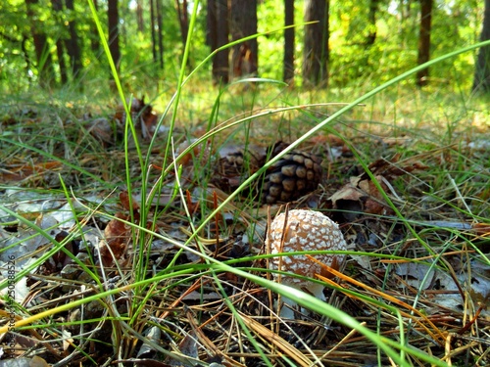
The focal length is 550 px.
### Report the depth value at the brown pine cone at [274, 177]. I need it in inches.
roughly 12.4 in

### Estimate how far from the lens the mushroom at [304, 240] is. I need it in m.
roughly 0.228 m

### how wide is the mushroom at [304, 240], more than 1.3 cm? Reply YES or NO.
YES

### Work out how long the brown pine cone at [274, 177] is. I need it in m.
roughly 0.061 m

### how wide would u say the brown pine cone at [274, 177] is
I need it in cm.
roughly 3.5 cm

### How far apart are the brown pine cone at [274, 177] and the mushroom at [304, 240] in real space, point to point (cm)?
roughly 9.0 cm

